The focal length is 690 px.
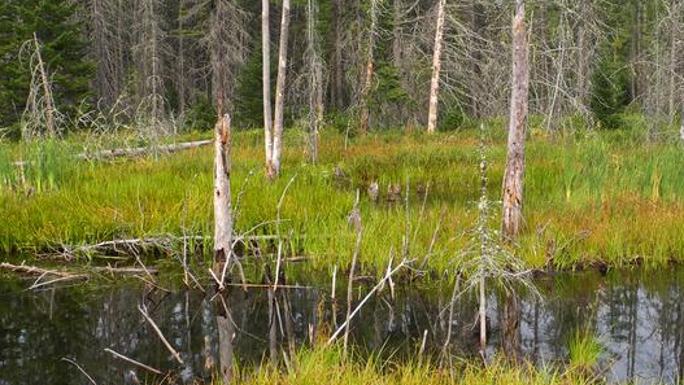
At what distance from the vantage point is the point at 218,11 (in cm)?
2775

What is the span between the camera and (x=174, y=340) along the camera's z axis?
6.77 metres

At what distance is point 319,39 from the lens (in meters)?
23.7

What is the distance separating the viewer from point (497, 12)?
13.4 m

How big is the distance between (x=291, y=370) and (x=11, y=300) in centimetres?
489

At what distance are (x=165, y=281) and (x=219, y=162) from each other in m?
1.80

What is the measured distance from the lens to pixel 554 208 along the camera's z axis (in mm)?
10439

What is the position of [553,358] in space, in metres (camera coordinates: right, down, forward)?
(1.86, 1.46, 5.88)

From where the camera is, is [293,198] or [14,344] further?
[293,198]

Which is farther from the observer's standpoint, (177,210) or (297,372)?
(177,210)

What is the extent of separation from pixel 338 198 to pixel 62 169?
5.15 m

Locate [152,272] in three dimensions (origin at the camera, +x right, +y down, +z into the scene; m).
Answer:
(-2.44, 1.05, 9.04)

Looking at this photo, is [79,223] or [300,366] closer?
[300,366]

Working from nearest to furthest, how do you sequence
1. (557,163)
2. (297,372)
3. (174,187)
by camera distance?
(297,372)
(174,187)
(557,163)

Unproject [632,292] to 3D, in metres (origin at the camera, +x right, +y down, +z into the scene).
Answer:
(3.47, 1.19, 7.93)

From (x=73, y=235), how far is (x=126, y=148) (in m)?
5.82

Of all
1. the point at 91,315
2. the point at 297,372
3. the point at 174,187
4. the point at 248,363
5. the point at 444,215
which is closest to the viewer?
the point at 297,372

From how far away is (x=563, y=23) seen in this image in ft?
40.3

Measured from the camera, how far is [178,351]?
6.44 metres

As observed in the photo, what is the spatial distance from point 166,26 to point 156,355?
32818 mm

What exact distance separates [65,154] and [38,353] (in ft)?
23.6

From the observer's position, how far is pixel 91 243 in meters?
9.90

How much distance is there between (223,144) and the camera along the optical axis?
8131mm
